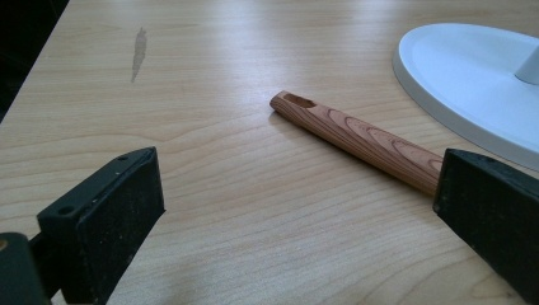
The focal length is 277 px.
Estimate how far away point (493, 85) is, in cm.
21.4
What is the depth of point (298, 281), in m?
0.112
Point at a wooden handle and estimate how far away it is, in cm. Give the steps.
Position in the image: (356, 136)
Edges: (349, 153), (364, 122)
Apparent size = √((364 − 349)² + (153 − 122)²) = 34 px
Actual size ≈ 1.9 cm
Depth = focal length × actual size ÷ apparent size = 277 × 1.9 ÷ 34 = 15.5 cm
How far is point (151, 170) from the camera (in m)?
0.081
